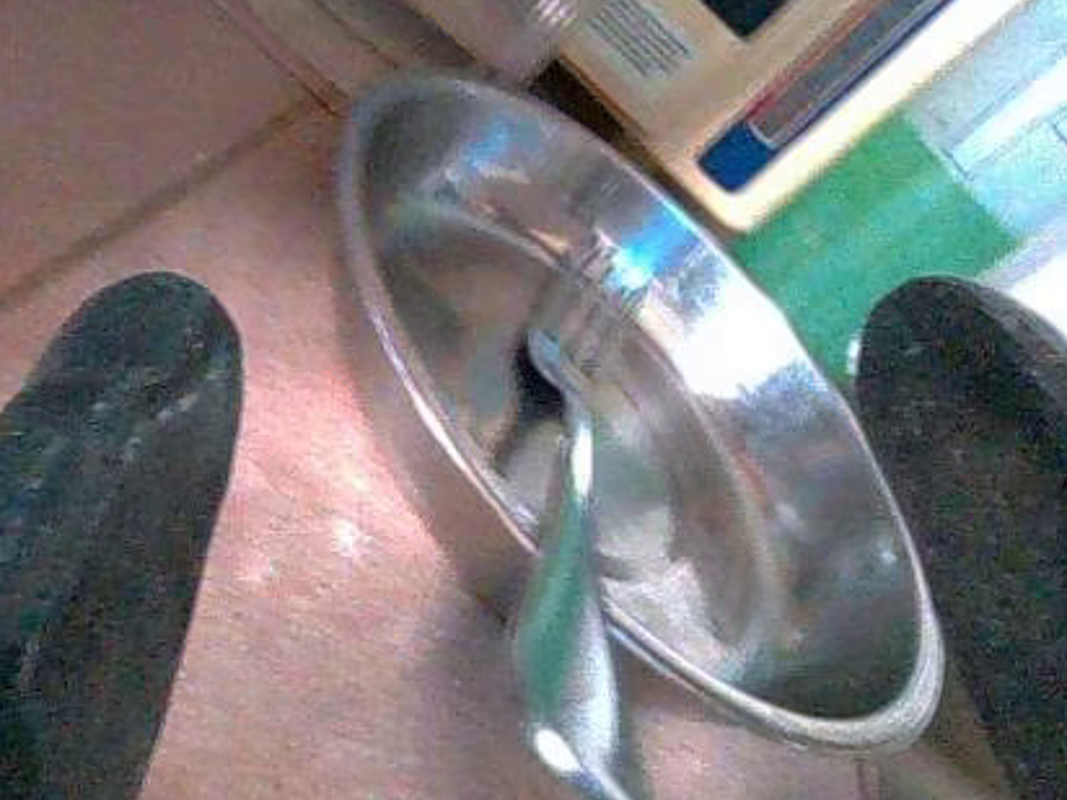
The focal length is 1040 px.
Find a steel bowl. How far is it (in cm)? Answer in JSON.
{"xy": [754, 552], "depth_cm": 23.9}
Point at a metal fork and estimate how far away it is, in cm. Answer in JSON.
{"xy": [560, 583], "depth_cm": 15.5}
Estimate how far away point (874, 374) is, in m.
0.10
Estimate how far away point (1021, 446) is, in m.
0.08
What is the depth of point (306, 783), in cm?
13.6
